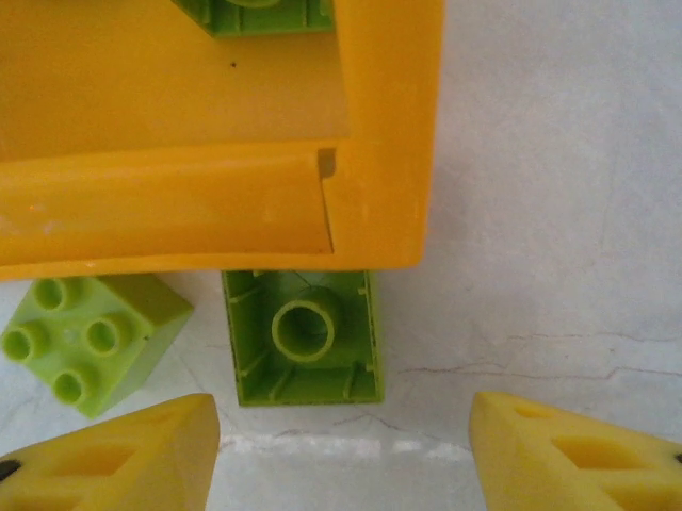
Operator: Distance from the studs-up brick at [91, 341] to the upturned brick at [306, 336]? Reply in plain English.
Robot: The distance from the upturned brick at [306, 336] to the studs-up brick at [91, 341] is 4.9 cm.
Operator: Depth estimate for the studs-up brick at [91, 341], please. Reply in plain English.
Robot: As far as I can tell, the studs-up brick at [91, 341] is 9.5 cm from the camera.
Operator: The spot at pixel [282, 432] — depth? Reply in plain English.
Robot: The distance between the lens and the spot at pixel [282, 432] is 11.5 cm.
Operator: what depth is the upturned brick at [306, 336] at
Reply in plain English.
Robot: The upturned brick at [306, 336] has a depth from the camera of 9.8 cm.
Operator: Depth of the spot at pixel [614, 284] from the viewer? Reply in plain English.
Robot: From where the picture was taken, the spot at pixel [614, 284] is about 9.7 cm away.
Operator: Which one is less deep in the scene, the spot at pixel [153, 201] or the spot at pixel [157, 143]? Reply in plain English.
Robot: Between the spot at pixel [153, 201] and the spot at pixel [157, 143], the one that comes first in depth is the spot at pixel [153, 201].
